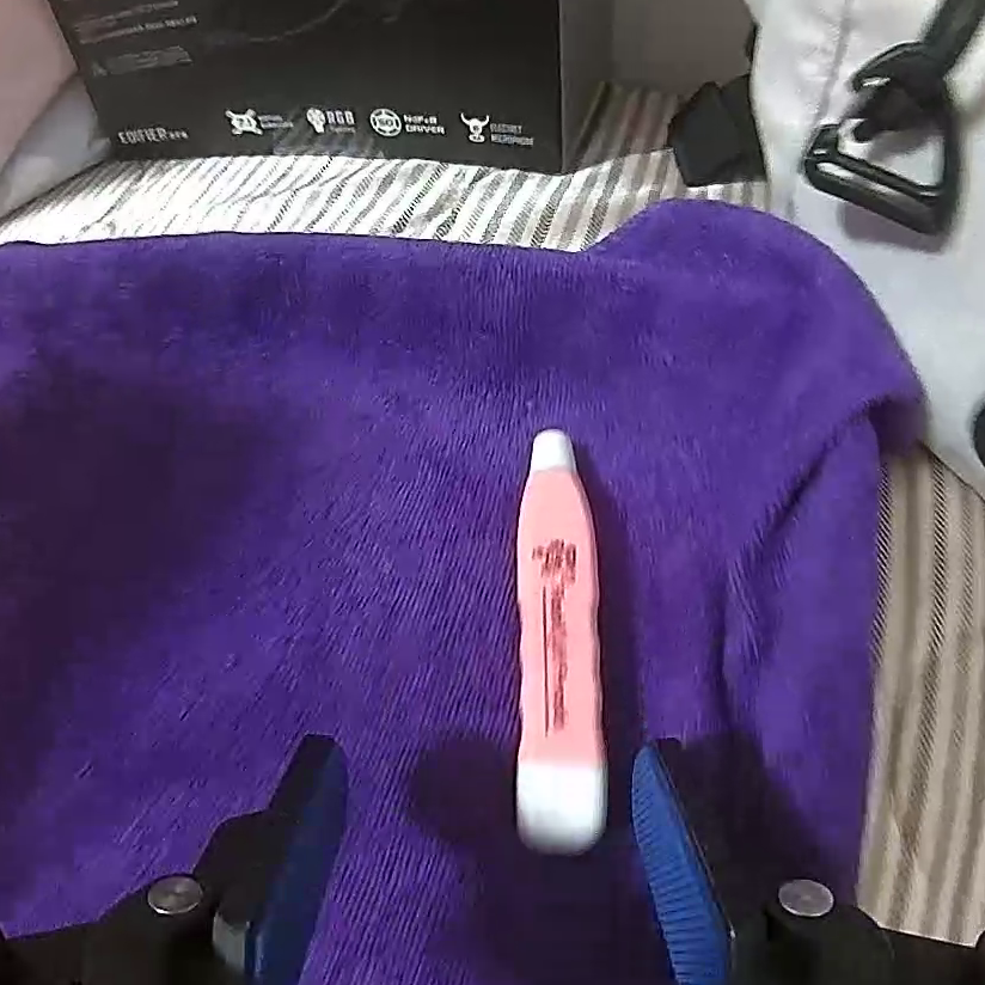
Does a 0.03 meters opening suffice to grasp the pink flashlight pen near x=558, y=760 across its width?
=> yes
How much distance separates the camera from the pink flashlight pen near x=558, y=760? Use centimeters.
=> The depth is 12.7 centimeters.
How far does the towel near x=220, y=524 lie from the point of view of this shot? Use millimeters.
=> I'd estimate 169 millimeters.
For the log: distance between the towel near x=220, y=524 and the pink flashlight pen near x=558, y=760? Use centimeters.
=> Around 9.9 centimeters, point to point.
